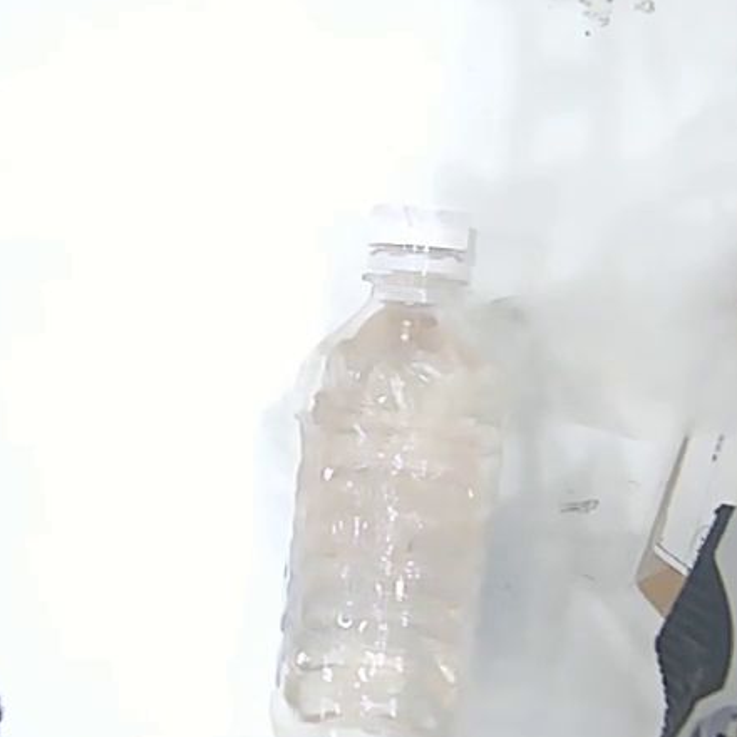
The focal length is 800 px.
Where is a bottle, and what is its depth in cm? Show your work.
Position in the image: (404, 427)
Edge pixels: (296, 492), (490, 511)
Span in the image = sqrt((490 - 296)^2 + (511 - 492)^2) = 195 px
True span: about 5.9 cm
Depth = focal length * true span / span in the image = 800 * 5.9 / 195 = 24.2 cm
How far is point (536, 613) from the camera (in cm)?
29.7
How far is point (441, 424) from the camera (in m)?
0.23
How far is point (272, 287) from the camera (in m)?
0.27
